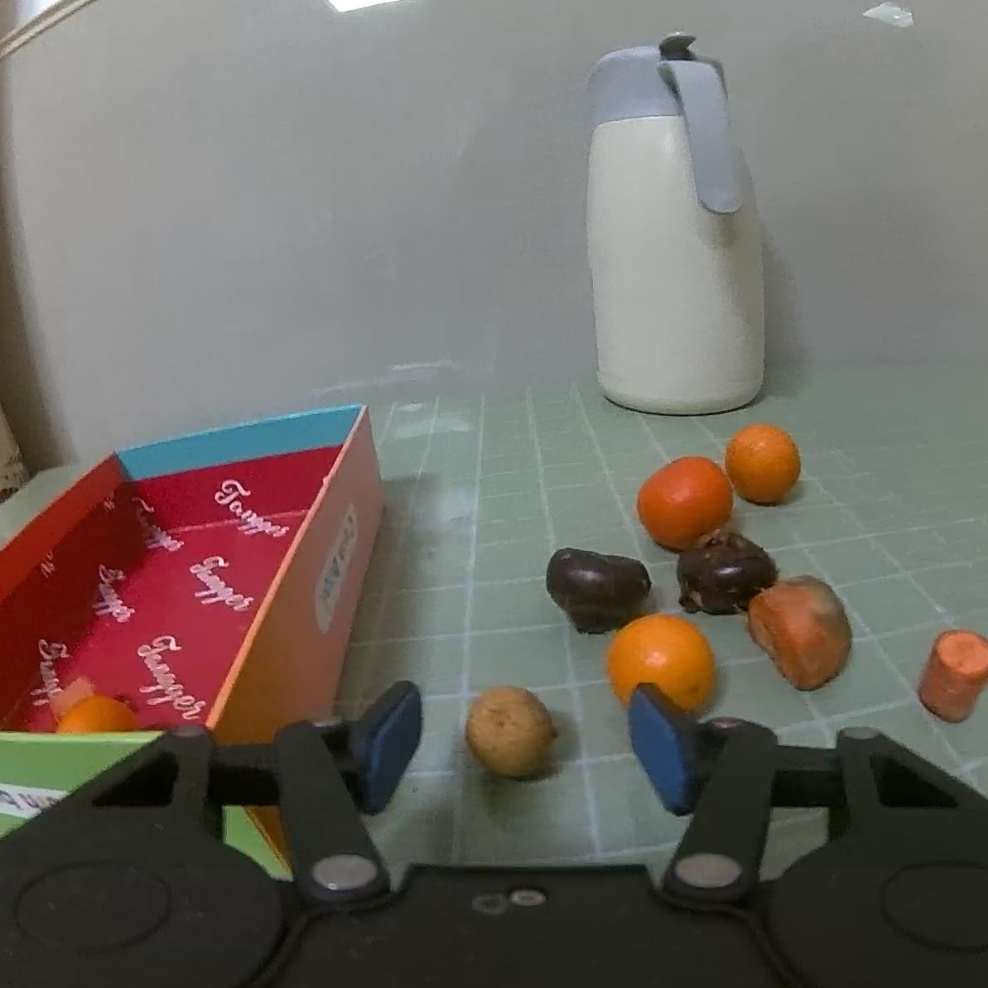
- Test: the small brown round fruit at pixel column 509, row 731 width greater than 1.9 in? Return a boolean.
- false
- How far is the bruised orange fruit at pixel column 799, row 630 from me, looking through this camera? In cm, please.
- 17.1 cm
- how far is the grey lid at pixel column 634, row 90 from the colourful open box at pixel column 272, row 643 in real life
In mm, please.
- 378 mm
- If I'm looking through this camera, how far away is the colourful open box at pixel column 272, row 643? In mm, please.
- 149 mm
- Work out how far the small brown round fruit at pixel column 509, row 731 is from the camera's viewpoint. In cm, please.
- 15.5 cm
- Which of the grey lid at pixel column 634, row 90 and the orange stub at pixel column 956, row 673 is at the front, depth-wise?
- the orange stub
